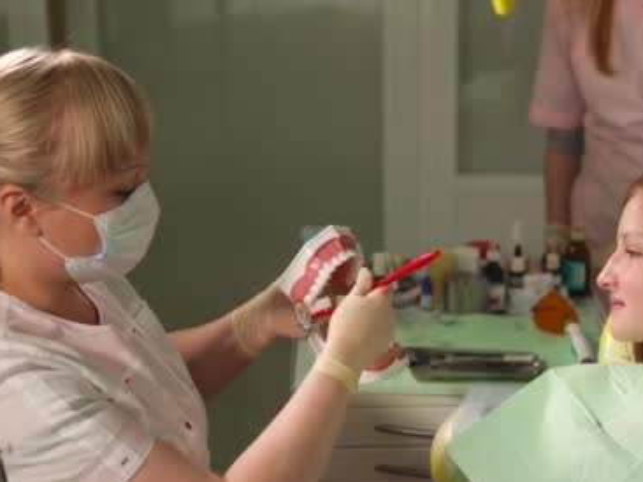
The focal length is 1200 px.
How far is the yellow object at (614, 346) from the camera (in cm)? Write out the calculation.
Endpoints: (607, 318), (607, 363)
Actual span ≈ 6.3 cm
Span in pixels = 363 − 318 = 45 px
Depth = focal length × actual span / span in pixels = 1200 × 6.3 / 45 = 168.0 cm
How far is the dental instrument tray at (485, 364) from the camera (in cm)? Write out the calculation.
Endpoints: (408, 361), (547, 368)
Actual span ≈ 23.0 cm
Span in pixels = √((547 − 408)² + (368 − 361)²) = 139 px
Depth = focal length × actual span / span in pixels = 1200 × 23.0 / 139 = 198.6 cm
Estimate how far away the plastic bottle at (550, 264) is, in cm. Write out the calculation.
Endpoints: (552, 245), (552, 288)
Actual span ≈ 8.4 cm
Span in pixels = 288 − 245 = 43 px
Depth = focal length × actual span / span in pixels = 1200 × 8.4 / 43 = 234.4 cm
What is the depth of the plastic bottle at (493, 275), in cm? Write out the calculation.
Endpoints: (493, 245), (498, 313)
Actual span ≈ 13.2 cm
Span in pixels = √((498 − 493)² + (313 − 245)²) = 68 px
Depth = focal length × actual span / span in pixels = 1200 × 13.2 / 68 = 232.9 cm
